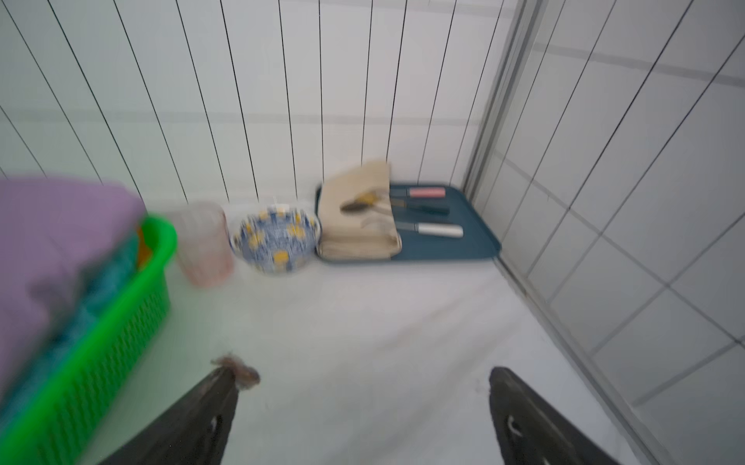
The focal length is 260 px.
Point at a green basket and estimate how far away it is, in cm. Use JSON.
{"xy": [110, 351], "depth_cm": 22.0}
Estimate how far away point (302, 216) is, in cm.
40.9
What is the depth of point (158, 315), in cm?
28.9
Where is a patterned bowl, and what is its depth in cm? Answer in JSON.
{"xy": [275, 238], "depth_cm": 39.9}
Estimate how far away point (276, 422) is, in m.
0.243
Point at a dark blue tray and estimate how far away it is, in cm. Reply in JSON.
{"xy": [477, 246], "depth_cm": 45.4}
